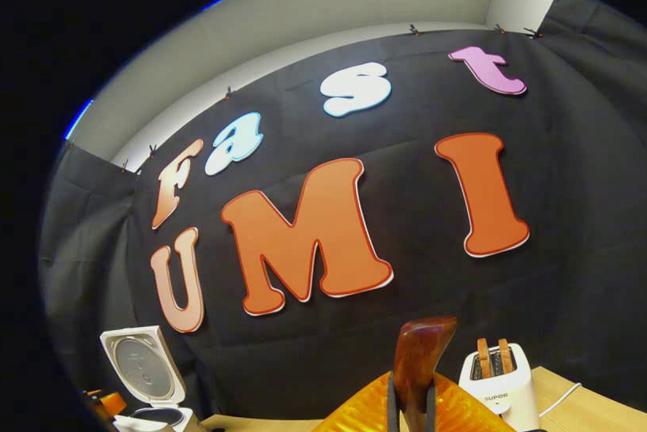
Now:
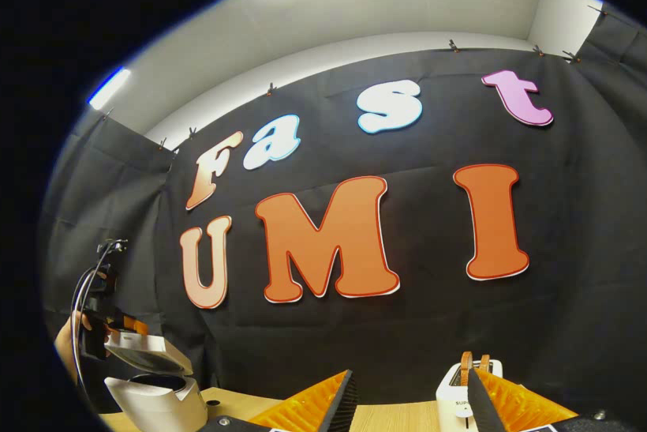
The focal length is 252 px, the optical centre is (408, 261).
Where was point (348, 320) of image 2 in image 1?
[341, 323]
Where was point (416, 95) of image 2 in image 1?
[383, 75]
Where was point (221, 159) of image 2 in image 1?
[182, 170]
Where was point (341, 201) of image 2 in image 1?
[313, 190]
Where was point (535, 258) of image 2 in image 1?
[535, 227]
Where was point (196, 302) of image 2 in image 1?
[176, 326]
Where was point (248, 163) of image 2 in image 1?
[210, 169]
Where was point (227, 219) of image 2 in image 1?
[193, 230]
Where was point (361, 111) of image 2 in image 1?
[326, 97]
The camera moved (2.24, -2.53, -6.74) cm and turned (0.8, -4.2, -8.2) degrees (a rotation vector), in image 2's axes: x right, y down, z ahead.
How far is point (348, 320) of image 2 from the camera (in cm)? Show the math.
In image 1: (341, 323)
Lens distortion: too large to triangulate
Depth ≈ 56.9 cm
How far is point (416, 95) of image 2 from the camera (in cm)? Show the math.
In image 1: (383, 75)
Lens distortion: too large to triangulate
Depth ≈ 59.8 cm
